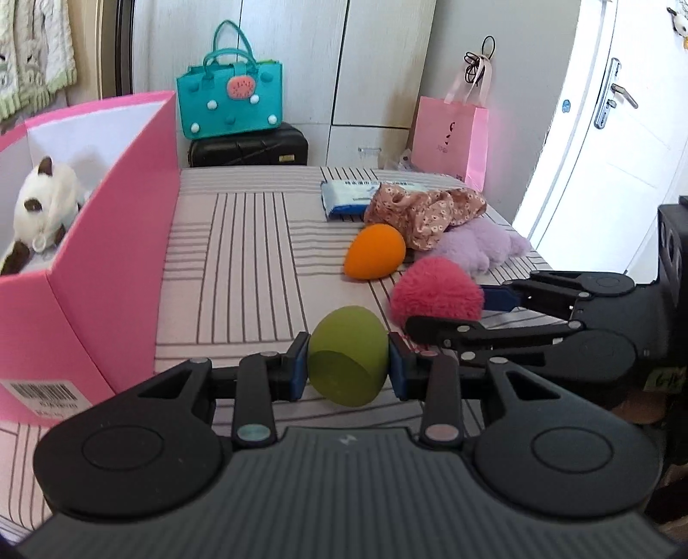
To fit around the orange egg sponge, the fingers should spread five centimetres.
From the lens, the lilac plush near x=478, y=245 is about twenty-six centimetres away.
Between the pink paper bag and the orange egg sponge, the greater distance from the camera belongs to the pink paper bag.
